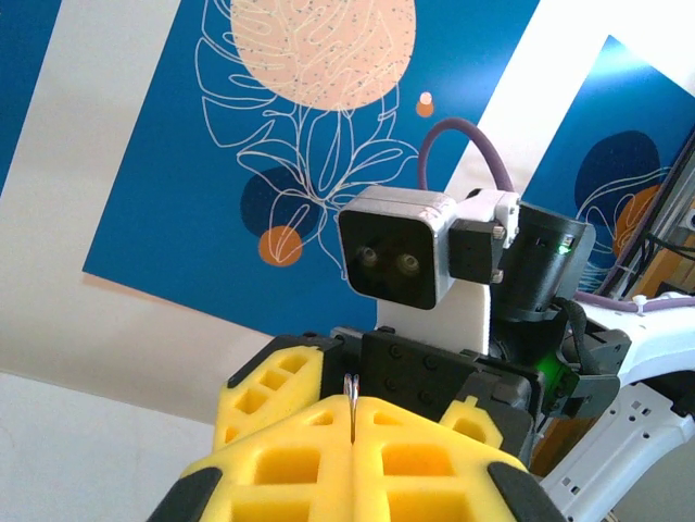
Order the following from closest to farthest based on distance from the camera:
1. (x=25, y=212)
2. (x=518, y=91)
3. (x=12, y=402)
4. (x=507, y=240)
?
(x=507, y=240) → (x=12, y=402) → (x=25, y=212) → (x=518, y=91)

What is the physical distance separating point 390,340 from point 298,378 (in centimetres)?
4.2

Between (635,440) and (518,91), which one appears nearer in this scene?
(635,440)

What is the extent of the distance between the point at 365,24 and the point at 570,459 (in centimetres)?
56.0

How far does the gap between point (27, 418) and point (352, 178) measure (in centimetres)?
48.4

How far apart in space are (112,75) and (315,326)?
1.396 feet

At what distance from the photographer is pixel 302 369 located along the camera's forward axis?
0.17 metres

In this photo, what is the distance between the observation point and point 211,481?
0.199 ft

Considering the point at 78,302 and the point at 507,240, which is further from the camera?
the point at 78,302

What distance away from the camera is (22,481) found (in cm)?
40.5

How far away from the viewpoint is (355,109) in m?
0.58

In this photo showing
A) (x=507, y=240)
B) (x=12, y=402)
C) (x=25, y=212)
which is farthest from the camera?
(x=25, y=212)

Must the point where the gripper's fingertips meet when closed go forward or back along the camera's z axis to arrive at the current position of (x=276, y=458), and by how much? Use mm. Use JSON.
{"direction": "back", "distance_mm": 21}

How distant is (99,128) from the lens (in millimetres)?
520

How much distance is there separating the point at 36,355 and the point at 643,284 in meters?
0.94

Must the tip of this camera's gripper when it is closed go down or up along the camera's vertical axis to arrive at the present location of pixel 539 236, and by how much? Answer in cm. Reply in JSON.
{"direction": "up", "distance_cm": 4.7}

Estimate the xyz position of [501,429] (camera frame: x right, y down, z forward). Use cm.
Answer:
(4.8, 5.2, 13.2)

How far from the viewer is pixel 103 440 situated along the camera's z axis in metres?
0.49

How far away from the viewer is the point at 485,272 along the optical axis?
15.5 centimetres

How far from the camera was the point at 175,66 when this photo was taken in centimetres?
51.8

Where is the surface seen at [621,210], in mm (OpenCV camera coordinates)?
(461, -84, 714)

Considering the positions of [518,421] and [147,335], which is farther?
[147,335]

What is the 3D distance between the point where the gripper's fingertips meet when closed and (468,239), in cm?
8.2

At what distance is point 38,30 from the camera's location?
48.0 centimetres

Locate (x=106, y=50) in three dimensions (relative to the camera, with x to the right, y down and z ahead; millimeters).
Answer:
(-285, -247, 499)

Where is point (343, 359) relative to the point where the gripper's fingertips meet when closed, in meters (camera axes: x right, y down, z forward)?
(-0.004, 0.011, 0.103)

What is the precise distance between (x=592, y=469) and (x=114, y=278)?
1.986 ft
